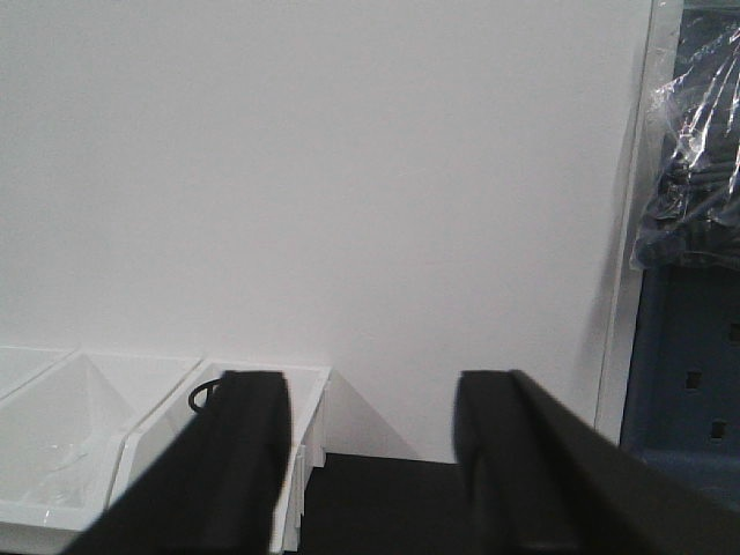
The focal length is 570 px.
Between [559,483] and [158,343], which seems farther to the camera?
[158,343]

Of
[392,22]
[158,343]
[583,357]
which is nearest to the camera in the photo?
[392,22]

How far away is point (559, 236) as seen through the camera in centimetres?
63.3

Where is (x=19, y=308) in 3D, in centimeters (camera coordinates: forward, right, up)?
(71.4, -42.8, -6.0)

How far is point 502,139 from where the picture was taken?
2.032 feet

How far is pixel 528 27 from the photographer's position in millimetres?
595

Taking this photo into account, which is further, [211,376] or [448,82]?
[211,376]

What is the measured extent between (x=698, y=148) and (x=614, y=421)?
310 mm

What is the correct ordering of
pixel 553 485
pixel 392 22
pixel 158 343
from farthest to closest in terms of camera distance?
pixel 158 343, pixel 392 22, pixel 553 485

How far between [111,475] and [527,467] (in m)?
0.511

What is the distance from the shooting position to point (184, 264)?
0.681 m

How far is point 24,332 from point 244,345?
277 mm

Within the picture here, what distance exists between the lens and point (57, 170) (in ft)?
2.201

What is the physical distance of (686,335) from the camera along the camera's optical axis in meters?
0.606

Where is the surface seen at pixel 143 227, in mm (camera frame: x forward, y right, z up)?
(676, -262, 37)

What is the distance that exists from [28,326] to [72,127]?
0.834 ft

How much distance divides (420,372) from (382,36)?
37.9 centimetres

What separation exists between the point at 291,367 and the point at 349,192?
8.77 inches

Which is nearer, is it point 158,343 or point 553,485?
point 553,485

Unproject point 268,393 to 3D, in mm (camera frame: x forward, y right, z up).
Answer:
(102, -18, -24)

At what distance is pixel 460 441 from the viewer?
10.0cm

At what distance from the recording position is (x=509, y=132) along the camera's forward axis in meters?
0.617

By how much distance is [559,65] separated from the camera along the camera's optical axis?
599mm
